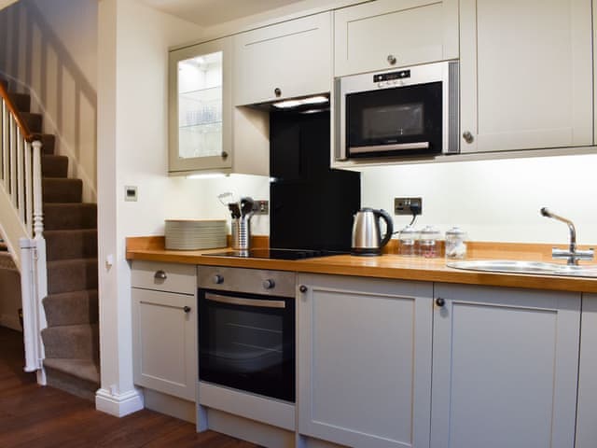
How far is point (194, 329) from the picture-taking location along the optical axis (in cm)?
250

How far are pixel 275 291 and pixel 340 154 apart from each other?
73 centimetres

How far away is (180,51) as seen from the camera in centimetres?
291

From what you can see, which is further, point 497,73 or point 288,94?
point 288,94

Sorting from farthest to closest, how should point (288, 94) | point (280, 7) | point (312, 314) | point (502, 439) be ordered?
point (280, 7), point (288, 94), point (312, 314), point (502, 439)

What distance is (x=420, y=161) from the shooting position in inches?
84.8

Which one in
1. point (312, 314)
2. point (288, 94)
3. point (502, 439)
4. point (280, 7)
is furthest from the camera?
point (280, 7)

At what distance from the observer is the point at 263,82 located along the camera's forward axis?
2570 millimetres

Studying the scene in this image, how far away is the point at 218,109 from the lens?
2768 millimetres

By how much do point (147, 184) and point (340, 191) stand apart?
1.15 m

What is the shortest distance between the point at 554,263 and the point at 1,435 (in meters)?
2.80

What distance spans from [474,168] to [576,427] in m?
1.20

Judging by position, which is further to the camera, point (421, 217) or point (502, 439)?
point (421, 217)

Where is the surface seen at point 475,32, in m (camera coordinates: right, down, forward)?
(0.73, -0.79, 2.00)

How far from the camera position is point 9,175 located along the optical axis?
3783mm

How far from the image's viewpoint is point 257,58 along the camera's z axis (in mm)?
2578

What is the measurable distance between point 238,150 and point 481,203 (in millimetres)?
1322

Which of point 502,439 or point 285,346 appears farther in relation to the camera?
point 285,346

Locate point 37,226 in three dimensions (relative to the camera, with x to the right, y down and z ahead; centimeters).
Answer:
(-177, 2, 329)

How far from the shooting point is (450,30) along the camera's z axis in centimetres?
204

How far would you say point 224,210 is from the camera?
3213 millimetres

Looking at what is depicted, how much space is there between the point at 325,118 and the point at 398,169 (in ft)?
1.67

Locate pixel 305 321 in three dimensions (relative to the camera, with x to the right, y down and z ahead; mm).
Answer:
(31, 427, 2117)
